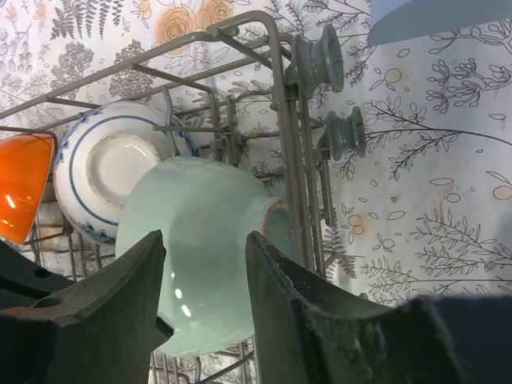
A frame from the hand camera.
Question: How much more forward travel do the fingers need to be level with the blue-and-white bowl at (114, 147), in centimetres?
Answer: 8.5 cm

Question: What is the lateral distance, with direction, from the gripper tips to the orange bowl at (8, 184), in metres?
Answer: 0.181 m left

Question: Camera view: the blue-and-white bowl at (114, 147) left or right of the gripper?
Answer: Left

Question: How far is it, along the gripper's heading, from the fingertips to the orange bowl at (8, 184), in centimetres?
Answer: 12.9 cm

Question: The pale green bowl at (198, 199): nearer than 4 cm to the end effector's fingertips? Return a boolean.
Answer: True

